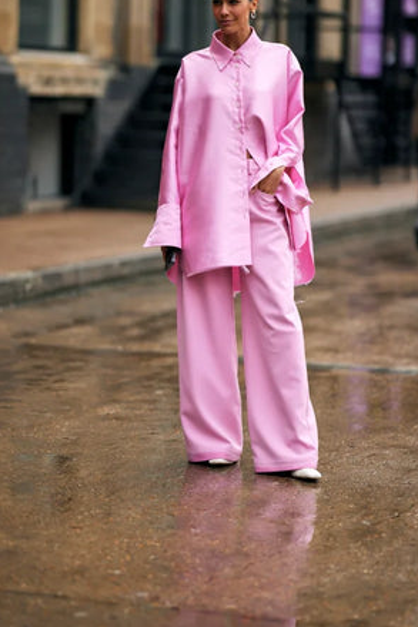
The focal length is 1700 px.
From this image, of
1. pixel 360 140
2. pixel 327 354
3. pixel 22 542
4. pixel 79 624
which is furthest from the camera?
pixel 360 140

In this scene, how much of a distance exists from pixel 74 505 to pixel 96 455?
816 millimetres

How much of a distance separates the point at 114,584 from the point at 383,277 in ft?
28.2

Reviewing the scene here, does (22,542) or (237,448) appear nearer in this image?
(22,542)

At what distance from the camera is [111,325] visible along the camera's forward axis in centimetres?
1022

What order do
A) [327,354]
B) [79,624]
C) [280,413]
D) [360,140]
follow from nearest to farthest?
[79,624] → [280,413] → [327,354] → [360,140]

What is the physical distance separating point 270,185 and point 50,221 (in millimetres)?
10154

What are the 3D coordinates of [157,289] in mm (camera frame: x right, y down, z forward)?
(-365, -168, 12125)

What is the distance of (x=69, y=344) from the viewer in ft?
31.0

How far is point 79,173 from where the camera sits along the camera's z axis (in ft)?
59.5

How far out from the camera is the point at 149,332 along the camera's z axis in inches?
392

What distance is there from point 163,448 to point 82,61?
38.7 ft

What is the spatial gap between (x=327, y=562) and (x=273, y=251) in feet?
4.71

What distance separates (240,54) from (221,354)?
1.09 m

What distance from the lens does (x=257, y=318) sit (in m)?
6.13

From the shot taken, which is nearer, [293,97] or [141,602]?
[141,602]

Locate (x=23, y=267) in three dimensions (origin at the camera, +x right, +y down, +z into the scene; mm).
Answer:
(-1286, -322, 11832)

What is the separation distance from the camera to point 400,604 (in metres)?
4.59

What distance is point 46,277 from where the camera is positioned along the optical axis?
11.6 meters

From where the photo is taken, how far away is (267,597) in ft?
15.3

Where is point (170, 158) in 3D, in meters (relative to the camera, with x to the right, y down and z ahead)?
(-0.14, -0.56, 6.16)

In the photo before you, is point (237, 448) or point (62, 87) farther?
point (62, 87)

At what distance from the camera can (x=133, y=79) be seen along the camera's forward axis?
18.9 m
